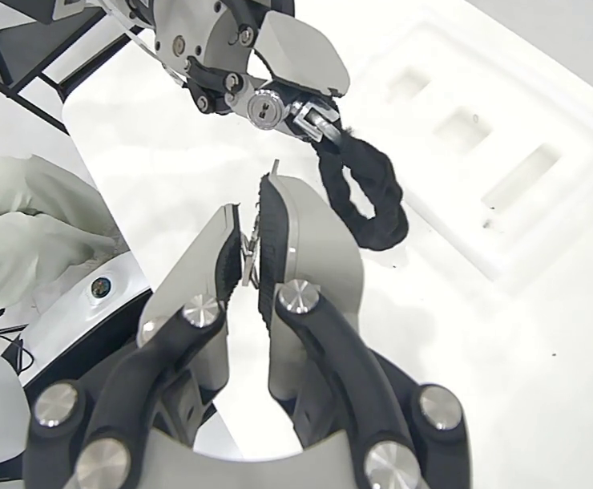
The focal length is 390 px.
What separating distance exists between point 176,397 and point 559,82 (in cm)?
54.0

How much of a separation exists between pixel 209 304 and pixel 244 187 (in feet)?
1.51

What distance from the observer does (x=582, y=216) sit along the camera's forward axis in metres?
0.43

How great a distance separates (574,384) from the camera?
41.2 cm

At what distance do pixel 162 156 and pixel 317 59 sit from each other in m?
0.45

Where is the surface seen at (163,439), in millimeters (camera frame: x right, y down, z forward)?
(-23, 33, 65)

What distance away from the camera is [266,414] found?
1.544 feet

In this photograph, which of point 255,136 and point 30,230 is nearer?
point 255,136

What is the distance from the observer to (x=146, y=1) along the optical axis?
0.685ft

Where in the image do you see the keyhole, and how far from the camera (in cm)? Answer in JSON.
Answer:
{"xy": [265, 110], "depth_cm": 17.6}

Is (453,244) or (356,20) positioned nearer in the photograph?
(453,244)

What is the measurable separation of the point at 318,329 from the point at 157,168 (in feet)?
1.81

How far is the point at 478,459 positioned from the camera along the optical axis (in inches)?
16.45

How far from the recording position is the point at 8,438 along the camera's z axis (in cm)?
43.9

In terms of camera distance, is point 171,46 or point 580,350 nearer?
point 171,46

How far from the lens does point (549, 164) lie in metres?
0.43

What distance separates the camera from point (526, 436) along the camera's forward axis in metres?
0.41

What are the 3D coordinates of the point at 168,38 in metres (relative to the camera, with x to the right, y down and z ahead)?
(-0.078, -0.123, 0.212)
